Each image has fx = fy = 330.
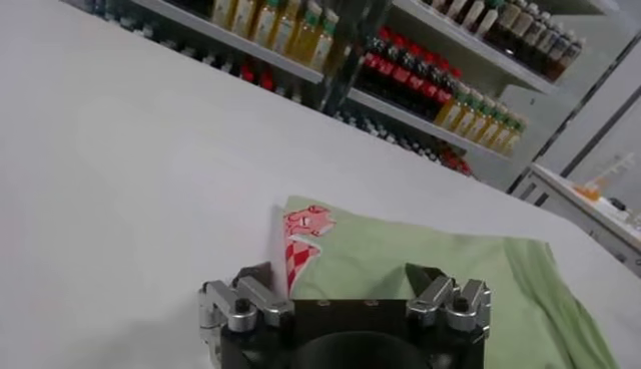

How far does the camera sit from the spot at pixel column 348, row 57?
44 inches
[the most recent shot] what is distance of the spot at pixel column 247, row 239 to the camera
10 inches
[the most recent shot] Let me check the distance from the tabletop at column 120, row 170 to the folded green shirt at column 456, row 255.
13 inches
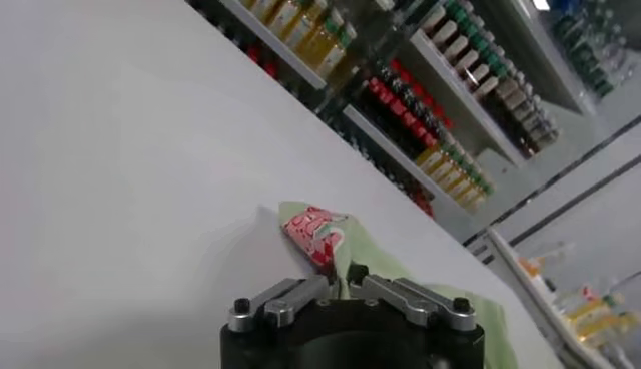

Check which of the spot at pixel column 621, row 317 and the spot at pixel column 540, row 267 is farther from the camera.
The spot at pixel column 540, row 267
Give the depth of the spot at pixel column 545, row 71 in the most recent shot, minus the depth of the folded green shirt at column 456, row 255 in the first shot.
43 inches
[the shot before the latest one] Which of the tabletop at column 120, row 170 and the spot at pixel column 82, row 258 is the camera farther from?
The tabletop at column 120, row 170
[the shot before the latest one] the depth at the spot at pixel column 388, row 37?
48 inches
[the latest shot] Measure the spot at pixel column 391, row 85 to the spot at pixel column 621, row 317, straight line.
46 inches
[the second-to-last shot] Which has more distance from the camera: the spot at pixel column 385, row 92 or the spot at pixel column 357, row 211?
The spot at pixel column 385, row 92
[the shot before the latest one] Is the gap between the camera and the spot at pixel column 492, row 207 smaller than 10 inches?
No
